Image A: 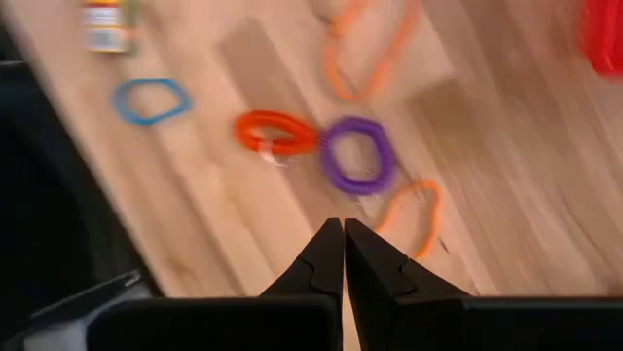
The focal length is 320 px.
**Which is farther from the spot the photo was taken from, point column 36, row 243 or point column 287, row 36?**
point column 36, row 243

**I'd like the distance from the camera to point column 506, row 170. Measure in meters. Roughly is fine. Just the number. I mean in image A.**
0.18

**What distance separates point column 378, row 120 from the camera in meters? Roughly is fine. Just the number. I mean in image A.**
0.19

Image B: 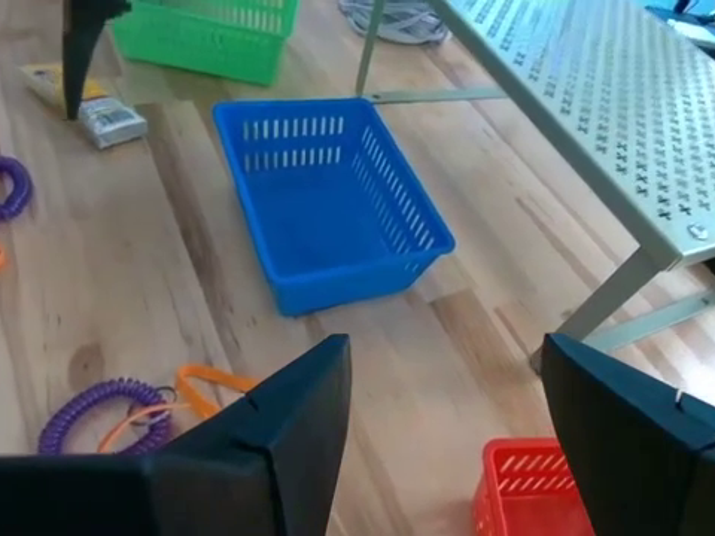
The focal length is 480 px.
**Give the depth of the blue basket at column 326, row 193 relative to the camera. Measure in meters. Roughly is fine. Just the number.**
0.37

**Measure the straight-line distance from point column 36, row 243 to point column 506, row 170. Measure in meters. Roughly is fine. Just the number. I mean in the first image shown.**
0.40

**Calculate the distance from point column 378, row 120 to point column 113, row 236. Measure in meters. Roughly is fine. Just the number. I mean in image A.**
0.29

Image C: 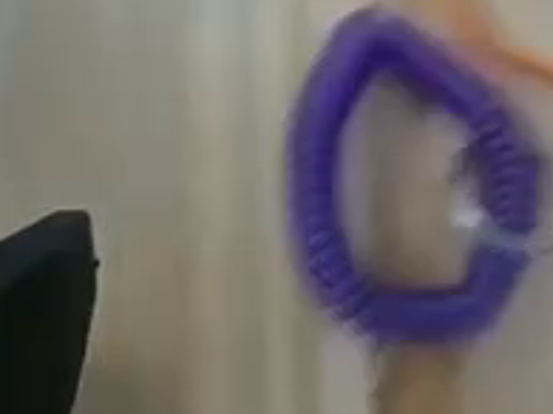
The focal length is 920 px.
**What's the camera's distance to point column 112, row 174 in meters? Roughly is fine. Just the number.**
0.15

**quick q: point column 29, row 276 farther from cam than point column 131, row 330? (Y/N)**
N

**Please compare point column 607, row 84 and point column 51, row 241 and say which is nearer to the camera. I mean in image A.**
point column 607, row 84

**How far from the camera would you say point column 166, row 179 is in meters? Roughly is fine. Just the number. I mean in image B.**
0.36

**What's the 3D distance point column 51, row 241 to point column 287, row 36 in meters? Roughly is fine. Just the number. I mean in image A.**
0.31

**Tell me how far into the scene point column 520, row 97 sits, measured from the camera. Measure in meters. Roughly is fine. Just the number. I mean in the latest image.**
0.16

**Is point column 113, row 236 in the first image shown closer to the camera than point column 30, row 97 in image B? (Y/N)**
Y

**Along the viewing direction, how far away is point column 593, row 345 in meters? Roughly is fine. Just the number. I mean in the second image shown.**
0.33

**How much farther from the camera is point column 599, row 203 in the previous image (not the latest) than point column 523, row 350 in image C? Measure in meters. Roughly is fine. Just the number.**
0.27

